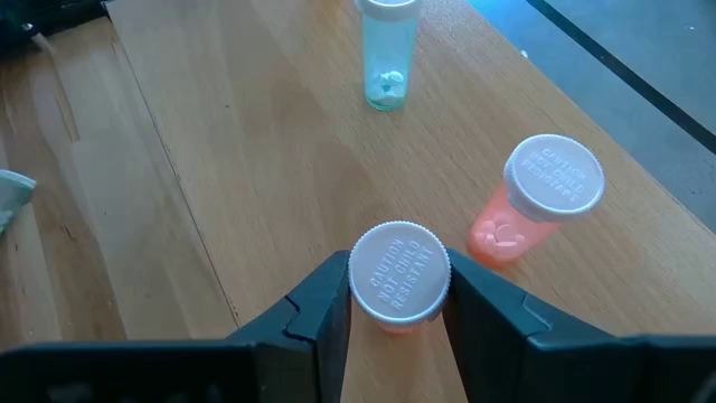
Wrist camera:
Query: Does the salmon bottle at column 526, row 213 appear closer to the camera than the pale green bottle at column 389, row 56 in this picture? Return a boolean.
Result: true
Query: Figure out whether the shelf board at column 247, row 133 or the point at column 135, row 95 is nearer the camera.
Result: the shelf board at column 247, row 133
Query: So how far away from us is the point at column 369, row 171 in this picture? Round it.
Result: 0.17m
Query: Taking depth into account, what's the distance between the shelf board at column 247, row 133 and the pale green bottle at column 389, row 56? Round it.
Result: 0.08m
